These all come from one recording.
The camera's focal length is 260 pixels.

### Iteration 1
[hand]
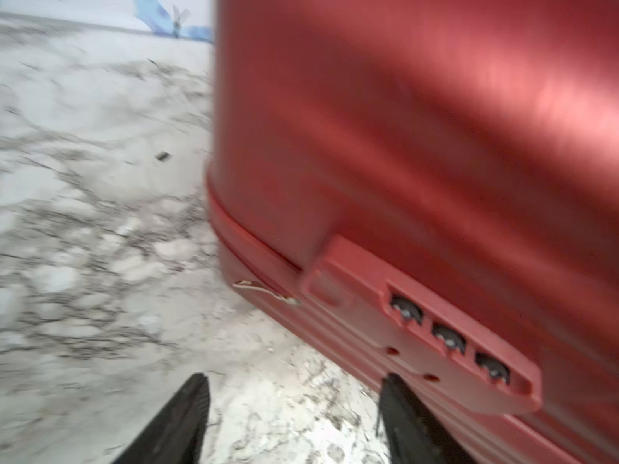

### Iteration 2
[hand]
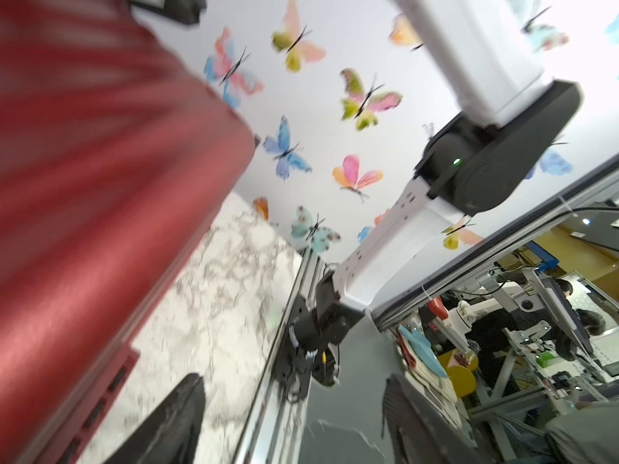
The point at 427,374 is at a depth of 83.4 centimetres.
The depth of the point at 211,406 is 31.6 centimetres.
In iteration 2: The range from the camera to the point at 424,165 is 31.7 centimetres.
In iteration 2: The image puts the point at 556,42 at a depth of 53.6 centimetres.
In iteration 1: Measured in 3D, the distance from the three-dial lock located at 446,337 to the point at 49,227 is 30.8 centimetres.
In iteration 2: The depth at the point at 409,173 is 66.9 centimetres.
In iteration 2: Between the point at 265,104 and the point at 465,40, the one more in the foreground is the point at 465,40.
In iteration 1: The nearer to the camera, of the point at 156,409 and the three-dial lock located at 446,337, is the three-dial lock located at 446,337.
